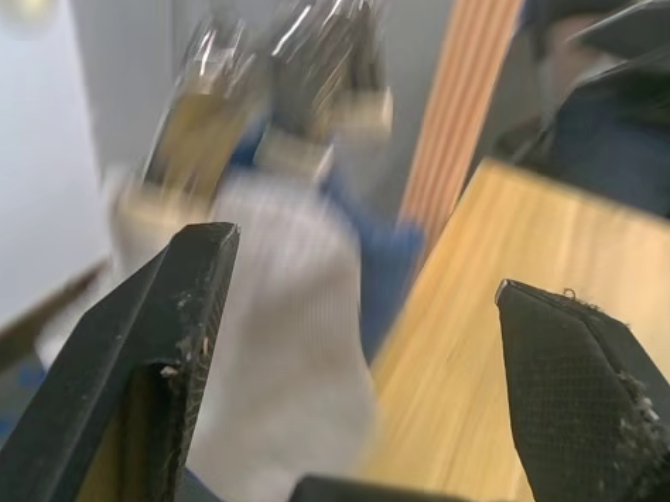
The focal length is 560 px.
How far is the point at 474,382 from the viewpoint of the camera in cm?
35.2

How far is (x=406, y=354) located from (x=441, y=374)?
2.7cm

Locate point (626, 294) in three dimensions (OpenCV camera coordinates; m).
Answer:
(0.216, 0.032, 0.409)

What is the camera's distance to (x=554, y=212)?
491 millimetres

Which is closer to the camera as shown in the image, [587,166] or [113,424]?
[113,424]

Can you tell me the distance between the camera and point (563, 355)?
81 millimetres

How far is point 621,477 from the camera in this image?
2.57 inches

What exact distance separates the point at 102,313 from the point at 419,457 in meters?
0.275

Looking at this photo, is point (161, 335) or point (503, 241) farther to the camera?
point (503, 241)

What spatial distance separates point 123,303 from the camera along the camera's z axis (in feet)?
0.232

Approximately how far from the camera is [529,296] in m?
0.095

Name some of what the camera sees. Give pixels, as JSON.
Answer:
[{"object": "grey sock", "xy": [291, 372]}]

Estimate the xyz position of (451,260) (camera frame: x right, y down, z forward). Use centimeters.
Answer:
(9.3, 0.8, 44.7)

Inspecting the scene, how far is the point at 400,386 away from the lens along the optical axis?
0.351 meters

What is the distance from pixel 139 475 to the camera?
6.6 centimetres

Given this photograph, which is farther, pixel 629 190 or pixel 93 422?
pixel 629 190

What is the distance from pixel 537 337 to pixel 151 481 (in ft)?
0.198

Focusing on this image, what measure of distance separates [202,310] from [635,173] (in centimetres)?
95.4
